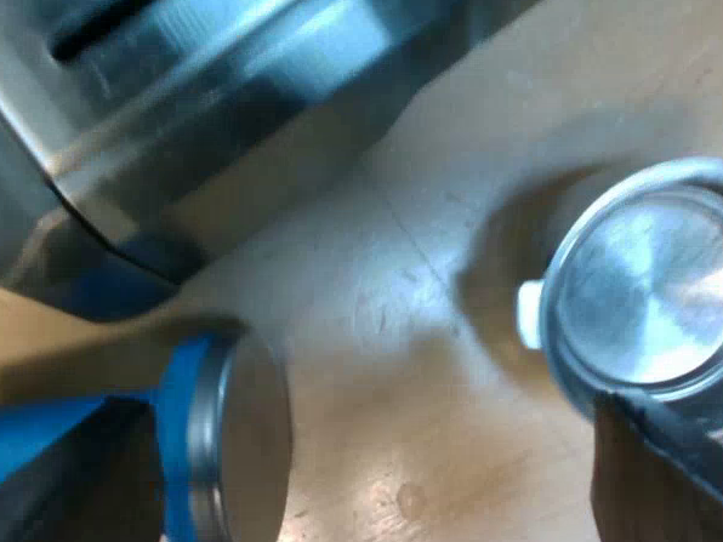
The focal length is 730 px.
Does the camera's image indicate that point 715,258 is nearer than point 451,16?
No

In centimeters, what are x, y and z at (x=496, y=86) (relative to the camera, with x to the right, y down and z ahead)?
(3.3, -4.5, 18.1)

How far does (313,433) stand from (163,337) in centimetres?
4.4

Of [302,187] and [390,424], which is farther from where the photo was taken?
[390,424]

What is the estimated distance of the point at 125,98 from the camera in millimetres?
119

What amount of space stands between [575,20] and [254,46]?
0.313ft

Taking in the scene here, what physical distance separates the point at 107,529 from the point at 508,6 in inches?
4.57

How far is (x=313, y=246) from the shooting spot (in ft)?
0.590

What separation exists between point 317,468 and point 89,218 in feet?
0.297

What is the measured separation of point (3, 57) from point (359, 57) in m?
0.056

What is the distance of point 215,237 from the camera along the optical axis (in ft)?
0.499

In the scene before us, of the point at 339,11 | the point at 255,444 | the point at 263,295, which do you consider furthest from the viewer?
the point at 263,295

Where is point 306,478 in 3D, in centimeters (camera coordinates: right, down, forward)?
(-1.4, 5.2, 18.3)

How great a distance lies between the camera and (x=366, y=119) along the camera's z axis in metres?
0.149

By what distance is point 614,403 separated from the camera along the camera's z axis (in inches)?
4.43

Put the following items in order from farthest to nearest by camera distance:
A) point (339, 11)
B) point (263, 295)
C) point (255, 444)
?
point (263, 295)
point (255, 444)
point (339, 11)

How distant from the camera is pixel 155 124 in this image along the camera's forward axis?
0.120 m

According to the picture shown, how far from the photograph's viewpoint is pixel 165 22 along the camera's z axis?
0.118 metres

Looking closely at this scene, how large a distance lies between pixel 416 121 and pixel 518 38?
1.25 inches

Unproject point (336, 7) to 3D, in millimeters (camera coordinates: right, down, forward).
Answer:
(-4, -43, 121)

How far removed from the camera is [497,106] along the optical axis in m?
0.181

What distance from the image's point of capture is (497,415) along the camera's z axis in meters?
0.186
